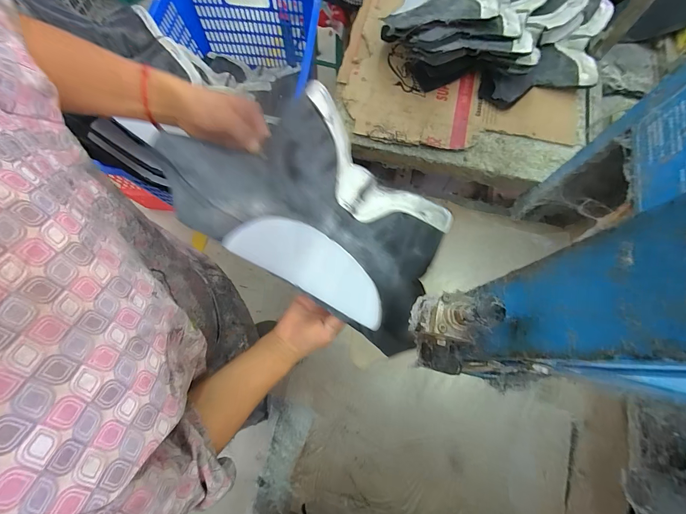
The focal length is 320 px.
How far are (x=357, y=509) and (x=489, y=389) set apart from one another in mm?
302

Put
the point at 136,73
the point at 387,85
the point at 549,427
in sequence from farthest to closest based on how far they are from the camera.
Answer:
the point at 387,85, the point at 549,427, the point at 136,73

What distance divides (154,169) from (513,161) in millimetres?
680

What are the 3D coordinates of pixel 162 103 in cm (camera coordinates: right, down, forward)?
(-18.8, -16.0, 33.7)

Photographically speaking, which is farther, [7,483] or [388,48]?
[388,48]

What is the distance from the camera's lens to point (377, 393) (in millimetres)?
589

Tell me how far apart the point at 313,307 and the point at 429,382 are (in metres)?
0.291

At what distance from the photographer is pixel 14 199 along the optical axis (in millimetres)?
188

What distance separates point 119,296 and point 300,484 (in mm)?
488

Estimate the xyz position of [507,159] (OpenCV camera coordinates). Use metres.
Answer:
(0.321, -0.191, 0.631)

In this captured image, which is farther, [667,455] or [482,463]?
[482,463]

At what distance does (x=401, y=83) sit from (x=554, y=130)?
0.318 m

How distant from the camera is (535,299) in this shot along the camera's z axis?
0.187 meters

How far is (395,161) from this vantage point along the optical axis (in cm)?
64.9

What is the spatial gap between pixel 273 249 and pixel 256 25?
81.2 centimetres

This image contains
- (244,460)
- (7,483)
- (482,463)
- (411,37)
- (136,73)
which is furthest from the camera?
(244,460)

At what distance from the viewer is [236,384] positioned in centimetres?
37.6

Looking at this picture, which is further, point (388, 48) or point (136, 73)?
point (388, 48)

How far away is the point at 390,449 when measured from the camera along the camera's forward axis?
0.571 m

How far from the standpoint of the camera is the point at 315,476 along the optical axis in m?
0.556

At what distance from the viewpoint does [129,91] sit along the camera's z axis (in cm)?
32.8

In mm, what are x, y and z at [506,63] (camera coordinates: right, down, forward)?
(312, -368, 615)

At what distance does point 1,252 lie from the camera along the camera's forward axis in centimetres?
17.5
